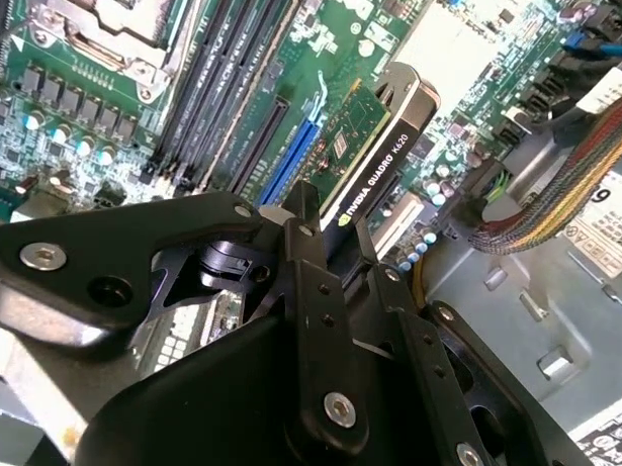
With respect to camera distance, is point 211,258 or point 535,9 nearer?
point 211,258

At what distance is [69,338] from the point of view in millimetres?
61

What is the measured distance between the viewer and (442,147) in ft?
0.798

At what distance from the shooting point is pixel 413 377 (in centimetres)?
8.0

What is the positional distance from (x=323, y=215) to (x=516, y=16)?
0.167 meters

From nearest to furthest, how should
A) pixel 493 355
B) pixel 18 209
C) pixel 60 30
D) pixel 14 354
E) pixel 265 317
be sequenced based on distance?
pixel 14 354
pixel 265 317
pixel 493 355
pixel 60 30
pixel 18 209

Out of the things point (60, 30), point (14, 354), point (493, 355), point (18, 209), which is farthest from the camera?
point (18, 209)

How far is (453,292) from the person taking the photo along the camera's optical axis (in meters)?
0.248

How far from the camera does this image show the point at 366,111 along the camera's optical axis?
13.6 cm

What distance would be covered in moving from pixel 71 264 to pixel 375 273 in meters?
0.083

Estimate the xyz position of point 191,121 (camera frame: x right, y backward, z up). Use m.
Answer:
(-0.069, -0.228, 0.064)

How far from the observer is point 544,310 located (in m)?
0.188

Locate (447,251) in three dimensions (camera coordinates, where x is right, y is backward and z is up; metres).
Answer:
(0.091, -0.268, -0.012)

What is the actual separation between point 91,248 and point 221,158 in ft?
0.582

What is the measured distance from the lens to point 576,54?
213 mm

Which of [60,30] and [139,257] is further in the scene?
[60,30]

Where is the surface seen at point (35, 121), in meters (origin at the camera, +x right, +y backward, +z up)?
(-0.152, -0.218, 0.062)

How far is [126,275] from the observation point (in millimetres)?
70

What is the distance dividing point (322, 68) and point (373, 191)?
0.117 metres

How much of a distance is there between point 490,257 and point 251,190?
149 millimetres

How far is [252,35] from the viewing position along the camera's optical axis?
8.13 inches

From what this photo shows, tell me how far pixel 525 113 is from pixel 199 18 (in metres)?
0.184

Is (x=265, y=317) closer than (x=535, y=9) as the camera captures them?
Yes
